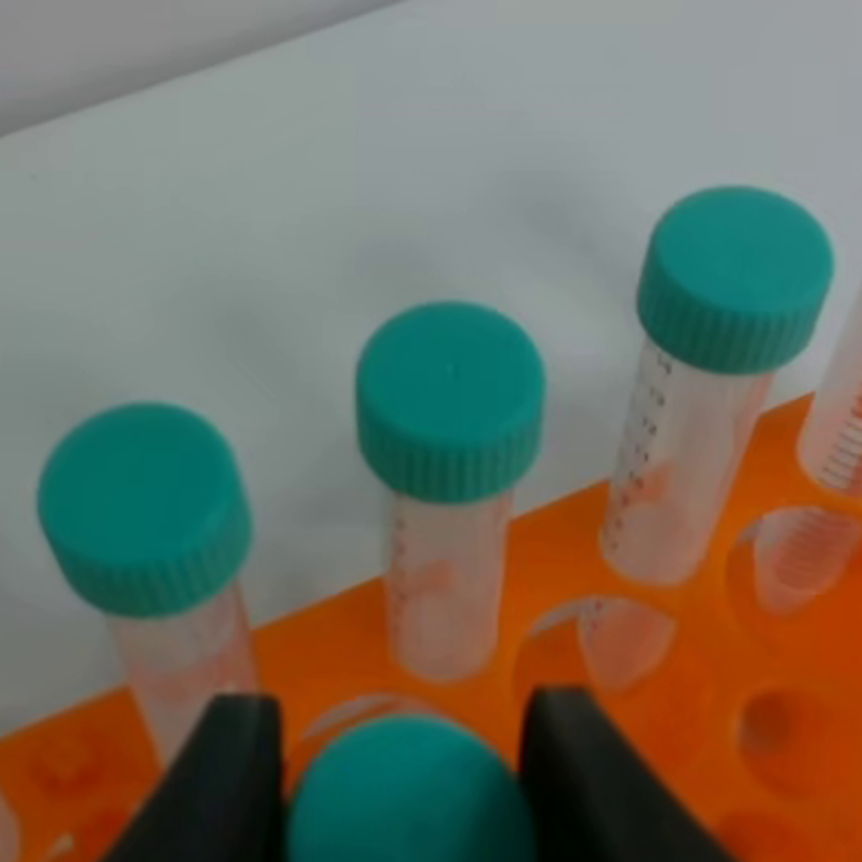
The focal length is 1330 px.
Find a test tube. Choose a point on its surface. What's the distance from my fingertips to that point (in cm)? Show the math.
Where the fingertips would meet: pixel (406, 788), depth ≈ 12.4 cm
Test tube: pixel (405, 838), depth ≈ 10.3 cm
Ahead = object depth − fingertip depth = 10.3 − 12.4 = -2.1 cm
Right of the fingertips ≈ -0.1 cm
Down from the fingertips ≈ -0.1 cm
Distance = √(ahead² + right² + down²) = √((-2.1)² + (-0.1)² + (-0.1)²) = 2.1 cm
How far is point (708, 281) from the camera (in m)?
0.15
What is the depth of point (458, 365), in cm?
14.9
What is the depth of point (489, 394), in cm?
14.6
